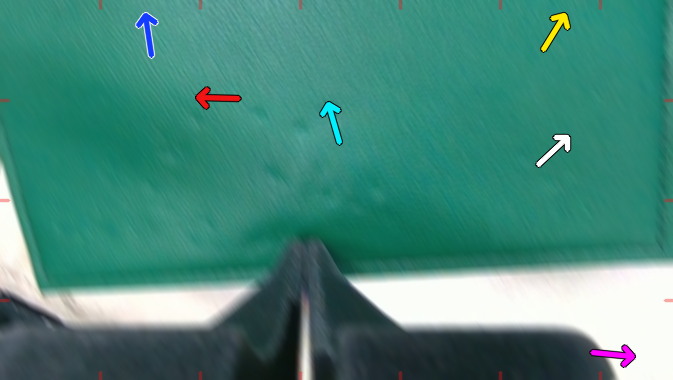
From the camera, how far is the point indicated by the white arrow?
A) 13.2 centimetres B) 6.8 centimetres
A

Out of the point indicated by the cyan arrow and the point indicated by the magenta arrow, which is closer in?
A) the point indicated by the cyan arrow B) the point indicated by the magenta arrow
A

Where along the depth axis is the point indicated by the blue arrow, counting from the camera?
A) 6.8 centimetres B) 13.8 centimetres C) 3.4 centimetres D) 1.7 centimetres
B

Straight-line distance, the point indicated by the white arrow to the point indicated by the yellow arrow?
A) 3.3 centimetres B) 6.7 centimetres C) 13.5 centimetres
A

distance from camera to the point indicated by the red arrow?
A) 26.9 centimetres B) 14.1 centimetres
B

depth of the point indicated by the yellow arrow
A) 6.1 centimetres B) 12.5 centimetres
B

